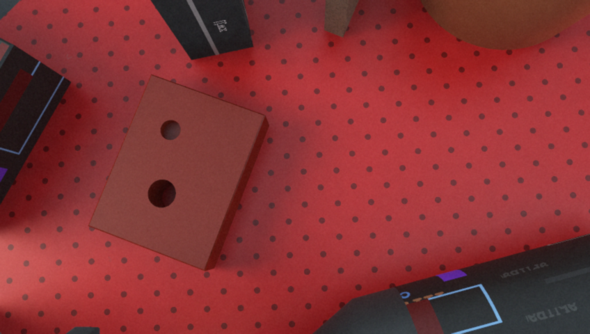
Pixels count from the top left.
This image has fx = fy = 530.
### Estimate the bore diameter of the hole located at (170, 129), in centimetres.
0.8

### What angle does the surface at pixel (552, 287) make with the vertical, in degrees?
48

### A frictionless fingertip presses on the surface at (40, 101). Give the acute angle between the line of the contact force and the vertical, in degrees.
90

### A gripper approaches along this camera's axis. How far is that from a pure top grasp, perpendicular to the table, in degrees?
8

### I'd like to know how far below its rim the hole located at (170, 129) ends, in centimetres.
0.5

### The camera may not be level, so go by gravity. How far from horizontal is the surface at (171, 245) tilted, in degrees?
0

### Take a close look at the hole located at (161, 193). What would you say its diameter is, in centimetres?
1.1

